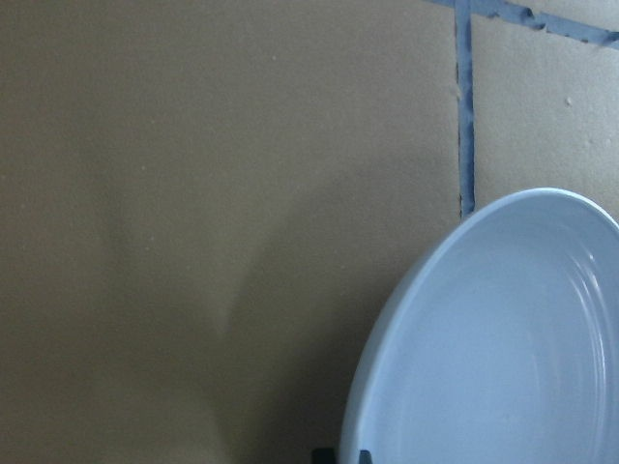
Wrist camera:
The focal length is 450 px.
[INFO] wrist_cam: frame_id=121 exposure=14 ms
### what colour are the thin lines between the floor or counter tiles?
The lines between the tiles are bluish grey.

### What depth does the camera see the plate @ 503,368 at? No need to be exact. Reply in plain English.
About 211 mm from the camera.

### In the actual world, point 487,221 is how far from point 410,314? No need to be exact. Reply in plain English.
Roughly 53 mm in a straight line.

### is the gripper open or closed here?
Can't tell, fingers aren't clearly visible

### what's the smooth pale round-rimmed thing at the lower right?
It looks like a shallow dish, such as a plate or bowl.

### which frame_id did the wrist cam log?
The logged frame_id is 121.

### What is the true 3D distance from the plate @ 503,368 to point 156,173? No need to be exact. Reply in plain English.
My estimate is 176 mm.

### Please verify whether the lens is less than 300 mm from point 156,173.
Yes

